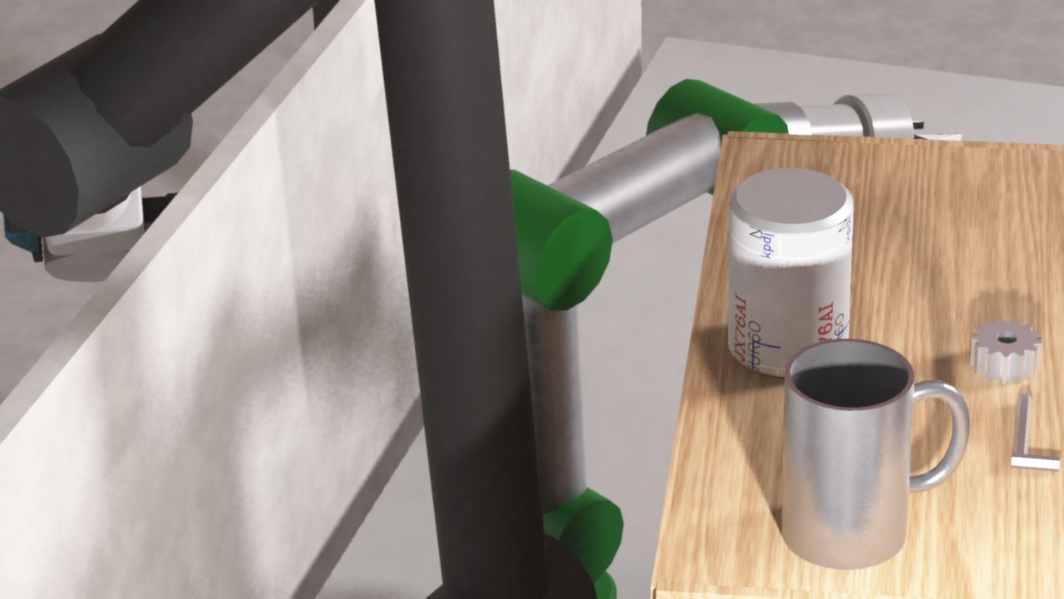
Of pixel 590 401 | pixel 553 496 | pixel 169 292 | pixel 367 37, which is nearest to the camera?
pixel 169 292

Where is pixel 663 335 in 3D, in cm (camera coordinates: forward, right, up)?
(265.5, 11.8, -3.3)

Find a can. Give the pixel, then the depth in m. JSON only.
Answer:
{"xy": [787, 266], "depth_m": 1.749}

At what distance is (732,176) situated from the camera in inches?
78.90

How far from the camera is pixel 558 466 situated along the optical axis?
86.42 inches

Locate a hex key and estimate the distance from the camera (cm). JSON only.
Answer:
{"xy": [1023, 439], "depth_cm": 172.4}

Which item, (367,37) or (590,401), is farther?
(590,401)

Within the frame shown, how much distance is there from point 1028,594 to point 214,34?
62.2cm

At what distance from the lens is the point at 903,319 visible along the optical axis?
1849 millimetres

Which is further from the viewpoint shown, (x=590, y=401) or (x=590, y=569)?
(x=590, y=401)

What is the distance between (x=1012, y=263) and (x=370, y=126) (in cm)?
67.7

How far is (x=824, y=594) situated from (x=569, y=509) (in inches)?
23.95

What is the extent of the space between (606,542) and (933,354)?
498 millimetres

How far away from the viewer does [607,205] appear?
214.5cm

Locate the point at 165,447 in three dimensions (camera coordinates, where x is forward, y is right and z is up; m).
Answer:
(2.094, -0.260, -0.105)

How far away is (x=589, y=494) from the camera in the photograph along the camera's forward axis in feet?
7.317

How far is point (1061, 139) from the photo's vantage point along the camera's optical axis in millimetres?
2933

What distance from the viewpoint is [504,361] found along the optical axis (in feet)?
6.541

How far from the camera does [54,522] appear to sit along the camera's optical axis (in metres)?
1.937
